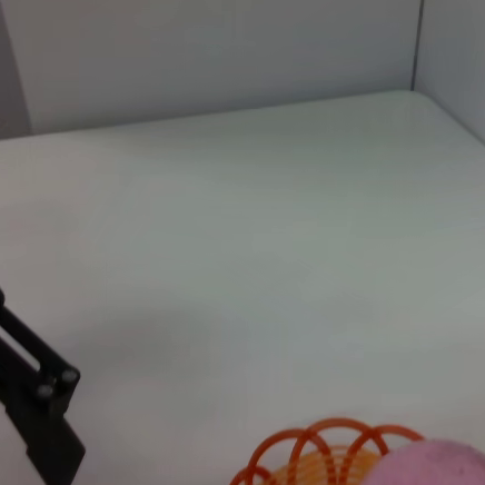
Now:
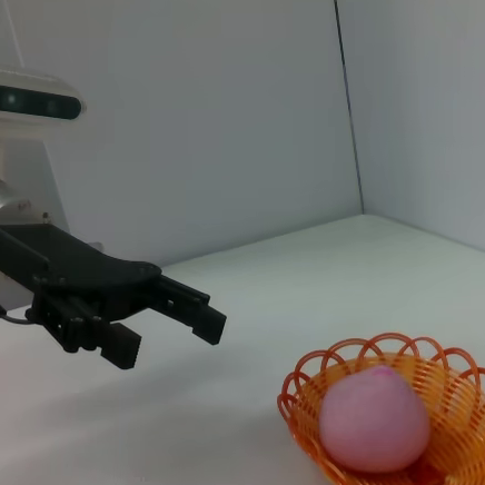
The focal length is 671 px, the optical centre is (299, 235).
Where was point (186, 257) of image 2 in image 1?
[167, 110]
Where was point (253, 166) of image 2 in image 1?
[274, 1]
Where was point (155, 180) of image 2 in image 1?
[133, 0]
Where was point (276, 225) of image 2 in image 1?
[292, 86]
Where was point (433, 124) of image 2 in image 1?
out of view
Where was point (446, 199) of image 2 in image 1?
out of view
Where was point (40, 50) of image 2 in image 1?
out of view
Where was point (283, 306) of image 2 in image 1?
[271, 245]
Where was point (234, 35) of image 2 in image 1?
out of view
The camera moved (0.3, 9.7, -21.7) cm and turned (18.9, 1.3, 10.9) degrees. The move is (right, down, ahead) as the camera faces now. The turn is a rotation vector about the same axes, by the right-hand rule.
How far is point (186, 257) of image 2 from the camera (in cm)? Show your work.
Match in image 1: (167, 110)
Lens distortion: small
With the camera's turn undone = (167, 110) rotated by (-18.9, -1.3, -10.9) degrees = (151, 361)
Disparity in y = 361 - 257 = 104 px
Pixels from centre = 361 - 235 = 126 px
Depth = (focal length × move down - pixels from centre × move ahead) / disparity = (671 × 9.7 - 126 × (-21.7)) / 104 = (6508.7 - (-2734.2)) / 104 = 9242.9 / 104 = 88.9 cm
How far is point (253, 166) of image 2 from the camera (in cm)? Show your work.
Match in image 1: (274, 1)
Lens distortion: small
With the camera's turn undone = (274, 1) rotated by (-18.9, -1.3, -10.9) degrees = (239, 240)
Disparity in y = 240 - 166 = 74 px
Pixels from centre = 240 - 235 = 5 px
Depth = (focal length × move down - pixels from centre × move ahead) / disparity = (671 × 9.7 - 5 × (-21.7)) / 74 = (6508.7 - (-108.5)) / 74 = 6617.2 / 74 = 89.4 cm
